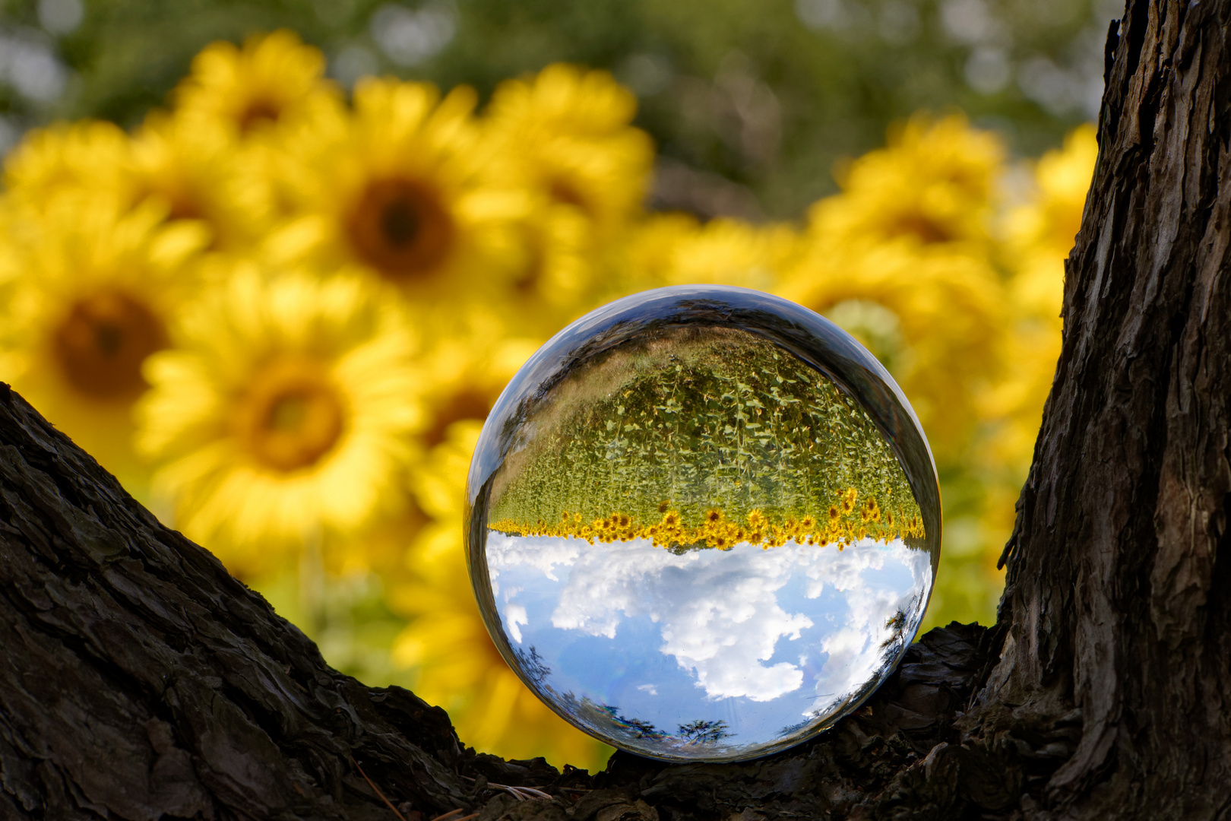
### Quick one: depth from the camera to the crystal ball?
approx. 21.8cm

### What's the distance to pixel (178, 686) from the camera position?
approx. 20.4cm

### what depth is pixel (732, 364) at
approx. 22.2cm

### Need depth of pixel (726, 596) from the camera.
approx. 21.6cm

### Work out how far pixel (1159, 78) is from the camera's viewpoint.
approx. 20.0cm

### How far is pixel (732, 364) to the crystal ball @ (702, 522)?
approx. 2.7cm

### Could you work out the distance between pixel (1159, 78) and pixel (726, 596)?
approx. 10.6cm

